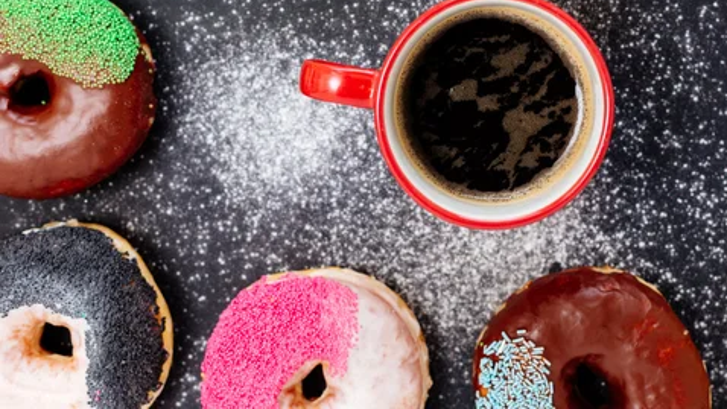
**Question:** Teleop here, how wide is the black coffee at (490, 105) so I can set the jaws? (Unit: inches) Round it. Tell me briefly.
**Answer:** The black coffee at (490, 105) has a width of 3 inches.

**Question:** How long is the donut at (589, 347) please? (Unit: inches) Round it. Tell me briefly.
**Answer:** At its longest, the donut at (589, 347) measures roughly 3 inches.

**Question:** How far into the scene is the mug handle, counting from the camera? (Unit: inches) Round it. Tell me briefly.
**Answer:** The range from the camera to the mug handle is 18 inches.

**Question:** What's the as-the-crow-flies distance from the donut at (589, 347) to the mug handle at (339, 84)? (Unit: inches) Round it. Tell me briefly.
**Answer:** Straight-line distance, the donut at (589, 347) to the mug handle at (339, 84): 6 inches.

